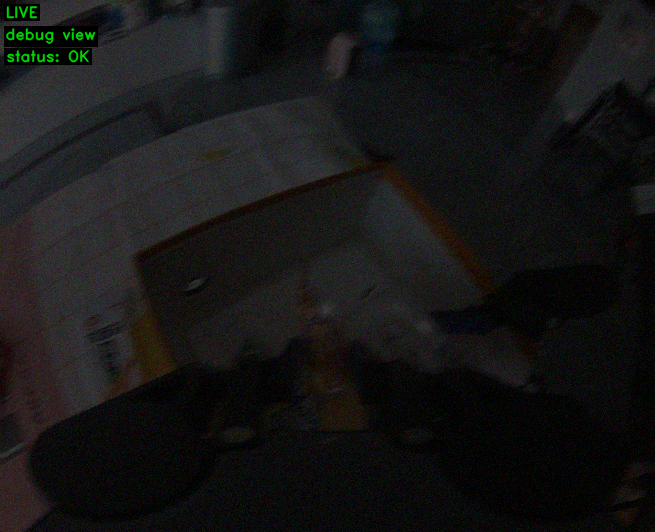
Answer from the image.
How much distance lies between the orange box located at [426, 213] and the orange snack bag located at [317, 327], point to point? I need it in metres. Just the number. 0.142
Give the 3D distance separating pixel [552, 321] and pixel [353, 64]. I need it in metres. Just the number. 1.586
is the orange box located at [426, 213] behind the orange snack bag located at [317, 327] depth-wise yes
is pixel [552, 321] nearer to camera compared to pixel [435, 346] yes
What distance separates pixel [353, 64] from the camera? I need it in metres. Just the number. 1.281
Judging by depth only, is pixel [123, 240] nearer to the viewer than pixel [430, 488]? no
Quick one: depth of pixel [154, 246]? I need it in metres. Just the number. 0.159
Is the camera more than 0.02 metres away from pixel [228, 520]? yes
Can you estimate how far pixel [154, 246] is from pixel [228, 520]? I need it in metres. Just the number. 0.161
